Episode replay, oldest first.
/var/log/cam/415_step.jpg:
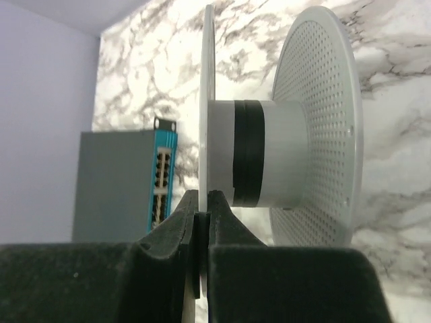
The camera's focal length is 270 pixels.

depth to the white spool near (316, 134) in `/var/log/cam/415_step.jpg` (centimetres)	15
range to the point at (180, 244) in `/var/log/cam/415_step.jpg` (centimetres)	8
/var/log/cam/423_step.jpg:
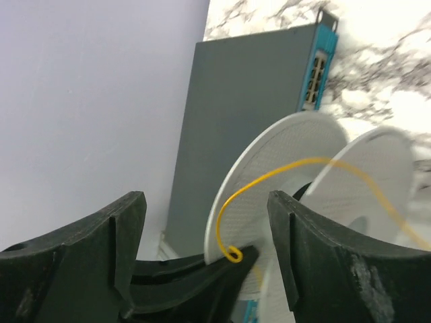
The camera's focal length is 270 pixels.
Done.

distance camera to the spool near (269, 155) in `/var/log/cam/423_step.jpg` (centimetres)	20
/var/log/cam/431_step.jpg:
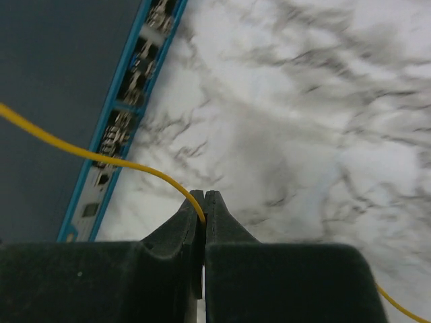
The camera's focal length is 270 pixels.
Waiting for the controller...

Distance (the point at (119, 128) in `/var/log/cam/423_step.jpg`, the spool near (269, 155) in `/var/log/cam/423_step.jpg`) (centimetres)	47
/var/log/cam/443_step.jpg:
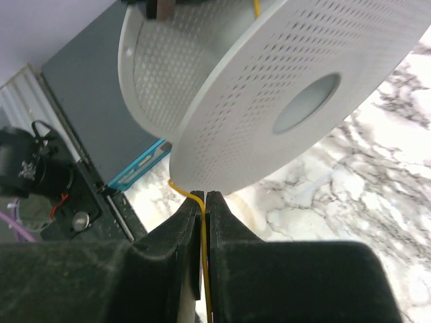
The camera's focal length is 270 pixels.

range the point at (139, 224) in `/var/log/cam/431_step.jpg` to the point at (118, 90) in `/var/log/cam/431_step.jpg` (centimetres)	13
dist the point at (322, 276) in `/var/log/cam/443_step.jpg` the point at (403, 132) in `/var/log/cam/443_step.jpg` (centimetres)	38
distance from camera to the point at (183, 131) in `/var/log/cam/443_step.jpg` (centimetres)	11
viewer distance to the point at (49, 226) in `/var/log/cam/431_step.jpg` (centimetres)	26
